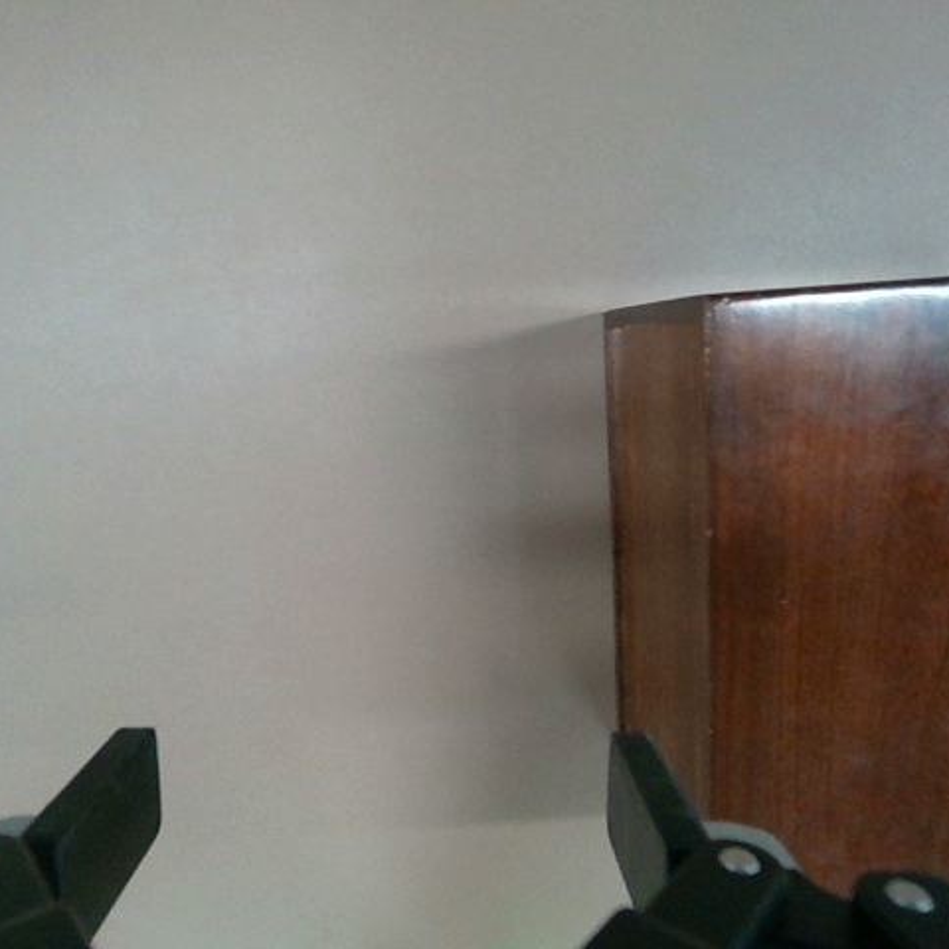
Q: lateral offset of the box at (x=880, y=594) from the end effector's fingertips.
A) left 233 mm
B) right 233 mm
B

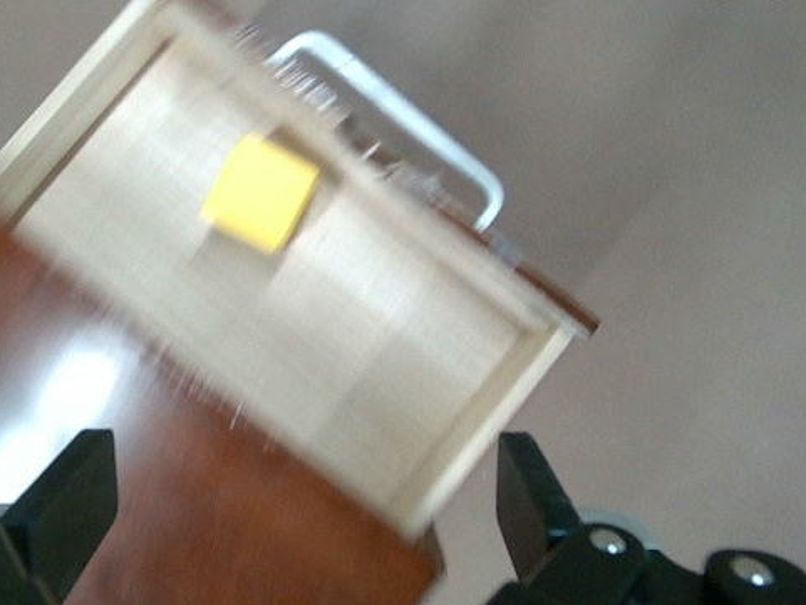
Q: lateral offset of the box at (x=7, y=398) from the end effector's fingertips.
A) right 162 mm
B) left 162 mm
B

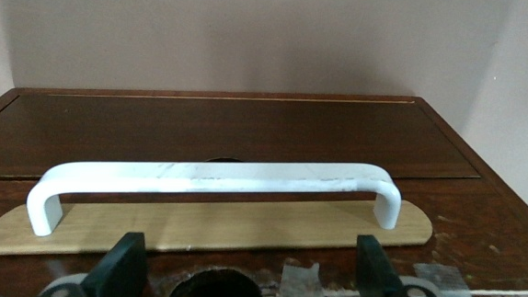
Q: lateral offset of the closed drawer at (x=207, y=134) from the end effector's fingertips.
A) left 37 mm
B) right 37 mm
A

